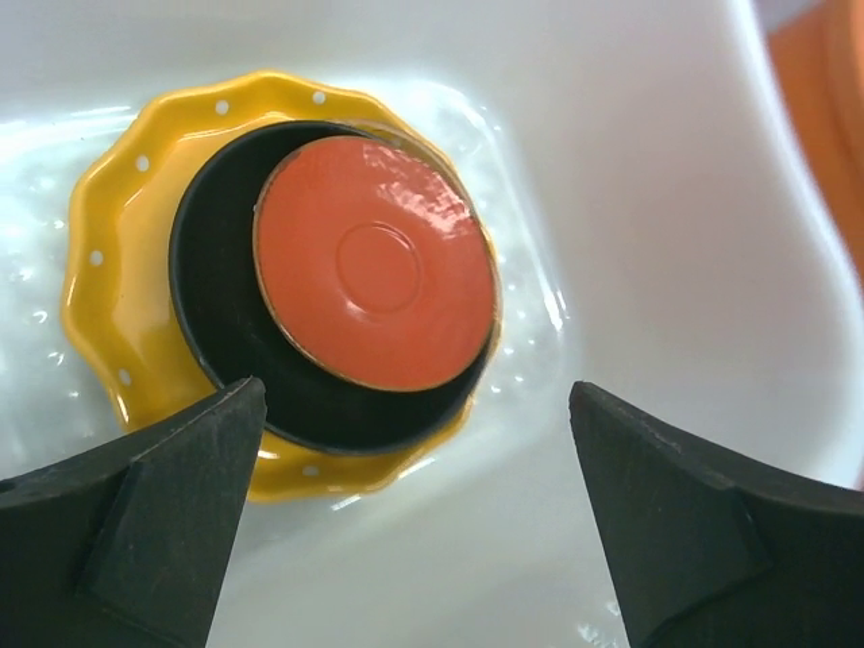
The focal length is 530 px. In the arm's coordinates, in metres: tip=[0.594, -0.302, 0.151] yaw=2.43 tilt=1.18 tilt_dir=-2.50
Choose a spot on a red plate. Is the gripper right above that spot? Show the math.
Red plate: at (375, 276)
Spot straight below the gripper: (333, 412)
Offset right in the picture ≈ 0.017 m
Offset up in the picture ≈ 0.060 m
Picture right, in the arm's axes = (cos(yaw), sin(yaw)) = (cos(2.43), sin(2.43)) = (-0.757, 0.653)
Picture up, in the arm's axes = (-sin(yaw), cos(yaw)) = (-0.653, -0.757)
Move = offset right * picture right + offset up * picture up = 0.017 * (-0.757, 0.653) + 0.060 * (-0.653, -0.757) = (-0.052, -0.034) m
Target = tip + move = (0.594, -0.302) + (-0.052, -0.034) = (0.542, -0.336) m
Length of the move = sqrt((-0.052)^2 + (-0.034)^2) = 0.062 m
Lined up (within 0.02 m)? 0.062 >= 0.02, so no
